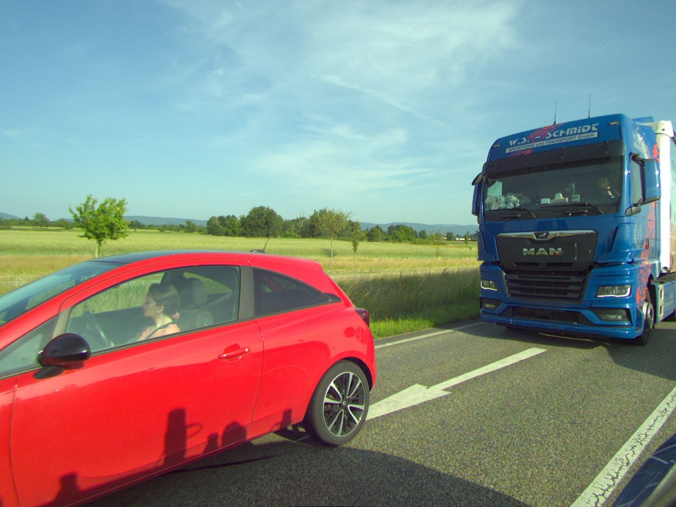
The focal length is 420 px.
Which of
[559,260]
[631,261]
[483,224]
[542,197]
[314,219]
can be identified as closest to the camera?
[631,261]

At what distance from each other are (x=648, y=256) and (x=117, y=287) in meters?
7.71

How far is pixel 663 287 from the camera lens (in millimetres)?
7750

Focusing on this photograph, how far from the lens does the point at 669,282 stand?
8328mm

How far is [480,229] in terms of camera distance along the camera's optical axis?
7922 mm

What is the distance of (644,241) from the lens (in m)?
6.63

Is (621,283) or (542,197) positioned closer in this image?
(621,283)

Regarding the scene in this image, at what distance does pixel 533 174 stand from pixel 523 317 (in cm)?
300

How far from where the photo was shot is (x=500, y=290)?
757cm

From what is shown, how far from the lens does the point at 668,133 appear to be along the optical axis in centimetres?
828

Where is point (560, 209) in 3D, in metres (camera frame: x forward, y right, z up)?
(6.89, 3.60, 0.69)

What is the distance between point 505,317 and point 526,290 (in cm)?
61

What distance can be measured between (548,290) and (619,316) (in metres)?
1.01

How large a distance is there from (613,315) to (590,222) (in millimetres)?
1400

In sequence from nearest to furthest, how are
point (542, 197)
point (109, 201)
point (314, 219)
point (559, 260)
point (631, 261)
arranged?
point (631, 261) → point (559, 260) → point (542, 197) → point (109, 201) → point (314, 219)

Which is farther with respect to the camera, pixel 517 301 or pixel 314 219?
pixel 314 219

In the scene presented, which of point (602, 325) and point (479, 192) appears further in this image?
point (479, 192)

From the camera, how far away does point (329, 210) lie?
3266 centimetres

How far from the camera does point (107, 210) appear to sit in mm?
23936

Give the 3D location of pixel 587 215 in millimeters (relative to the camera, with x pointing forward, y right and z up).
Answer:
(6601, 3867, 567)

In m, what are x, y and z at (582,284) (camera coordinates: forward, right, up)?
(6.66, 3.81, -0.47)

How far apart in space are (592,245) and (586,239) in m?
0.12

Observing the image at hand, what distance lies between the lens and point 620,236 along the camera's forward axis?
6.30 metres
